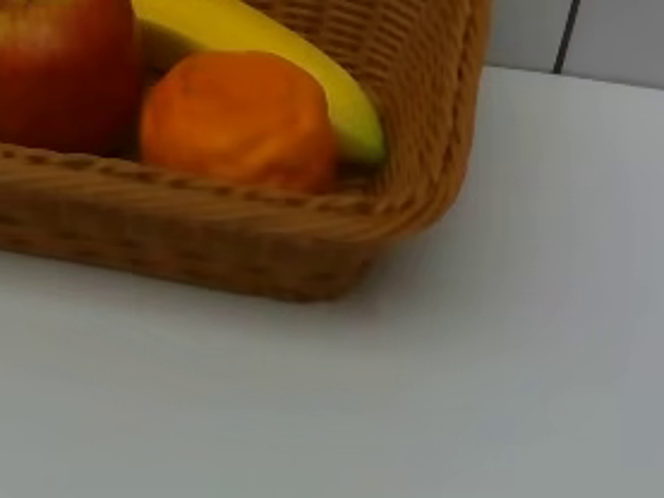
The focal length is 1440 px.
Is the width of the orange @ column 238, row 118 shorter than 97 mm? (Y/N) Y
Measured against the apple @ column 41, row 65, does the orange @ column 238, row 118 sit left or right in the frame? right
